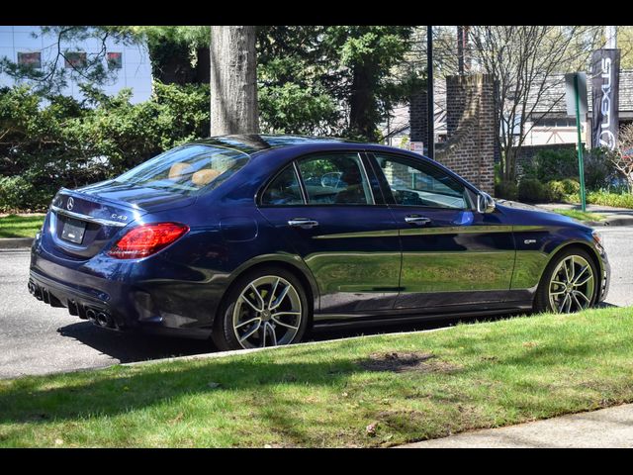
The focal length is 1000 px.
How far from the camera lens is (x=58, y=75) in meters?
23.8

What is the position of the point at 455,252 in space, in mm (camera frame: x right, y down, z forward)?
(1125, 124, 8070)

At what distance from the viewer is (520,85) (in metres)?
34.3

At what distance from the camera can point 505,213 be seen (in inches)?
332

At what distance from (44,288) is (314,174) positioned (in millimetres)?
2204

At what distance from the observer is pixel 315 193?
7621 millimetres

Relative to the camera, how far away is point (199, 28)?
72.5ft

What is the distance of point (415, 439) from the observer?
15.9 ft

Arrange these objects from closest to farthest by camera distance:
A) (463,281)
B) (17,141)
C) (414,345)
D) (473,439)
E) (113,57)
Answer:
(473,439) → (414,345) → (463,281) → (17,141) → (113,57)

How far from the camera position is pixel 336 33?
25516 millimetres

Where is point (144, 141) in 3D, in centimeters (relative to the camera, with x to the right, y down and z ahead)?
(-395, -222, 2295)

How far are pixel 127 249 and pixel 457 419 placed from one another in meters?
2.74

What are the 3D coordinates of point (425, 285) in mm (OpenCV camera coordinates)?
(875, 384, 7984)

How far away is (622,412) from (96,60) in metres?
20.9

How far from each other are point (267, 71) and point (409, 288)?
17864mm

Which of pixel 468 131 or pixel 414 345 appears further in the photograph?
pixel 468 131

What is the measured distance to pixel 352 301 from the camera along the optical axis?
7621 millimetres

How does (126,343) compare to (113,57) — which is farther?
(113,57)

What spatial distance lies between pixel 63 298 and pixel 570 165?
25679mm

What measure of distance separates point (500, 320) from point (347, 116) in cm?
1949

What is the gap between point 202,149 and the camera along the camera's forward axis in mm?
8008

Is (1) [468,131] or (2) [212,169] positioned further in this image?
(1) [468,131]

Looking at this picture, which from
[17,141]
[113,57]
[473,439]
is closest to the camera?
[473,439]
